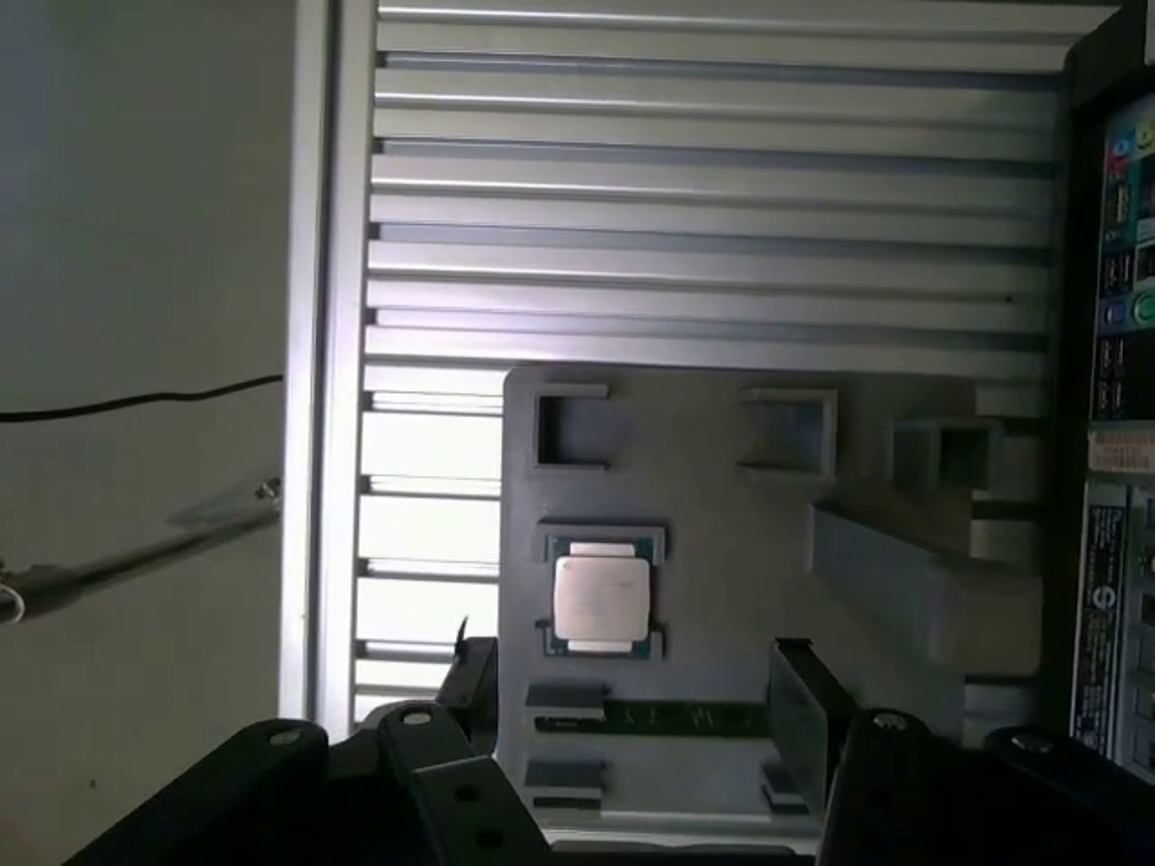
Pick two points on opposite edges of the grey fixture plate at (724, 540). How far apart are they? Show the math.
Physical size ≈ 20.9 cm
Opposite edges: (727, 817), (740, 373)
Size in the image = sqrt((740 - 727)^2 + (817 - 373)^2) = 444 px
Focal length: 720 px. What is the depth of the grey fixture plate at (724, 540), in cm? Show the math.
Depth = focal length * physical size / size in the image = 720 * 20.9 / 444 = 33.9 cm
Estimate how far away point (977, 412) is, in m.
0.332
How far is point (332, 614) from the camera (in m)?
0.340
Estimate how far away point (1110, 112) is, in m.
0.300
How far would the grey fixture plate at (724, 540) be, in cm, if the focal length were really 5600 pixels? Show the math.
Depth = focal length * physical size / size in the image = 5600 * 20.9 / 444 = 263.6 cm
